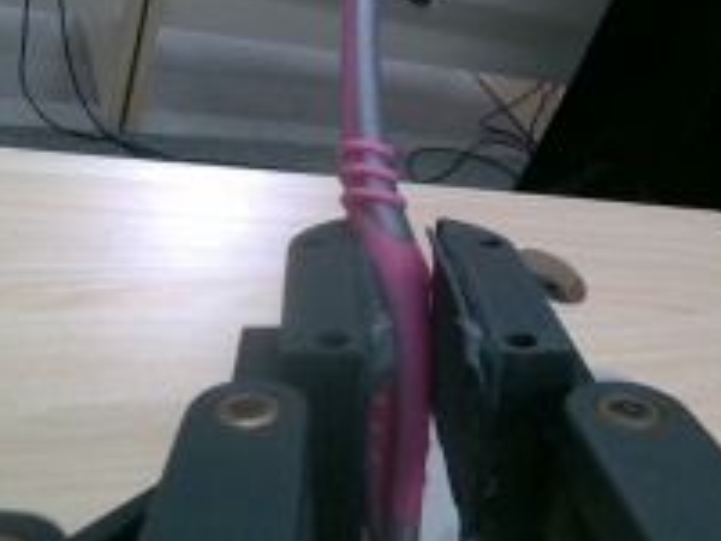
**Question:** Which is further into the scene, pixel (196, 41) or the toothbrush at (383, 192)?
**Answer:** Pixel (196, 41).

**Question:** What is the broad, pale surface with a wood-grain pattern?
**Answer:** It is the top of a table or desk.

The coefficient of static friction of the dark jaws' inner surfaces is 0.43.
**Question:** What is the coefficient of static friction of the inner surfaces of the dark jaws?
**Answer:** The coefficient of static friction of the jaws' inner surfaces is 0.43.

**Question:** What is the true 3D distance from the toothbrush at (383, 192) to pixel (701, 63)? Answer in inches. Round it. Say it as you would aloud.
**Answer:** Fifty-seven inches.

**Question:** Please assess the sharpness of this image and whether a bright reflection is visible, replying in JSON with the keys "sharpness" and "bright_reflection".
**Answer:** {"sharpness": "soft", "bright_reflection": true}

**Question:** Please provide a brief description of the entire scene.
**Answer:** A dark gripper holds a slender pink and grey handle, which resembles that of a toothbrush, upright between its two jaws. Behind it lies a pale wooden tabletop with a bright patch of reflected light on the left. Black cables and a large dark object at the right are visible in the background.

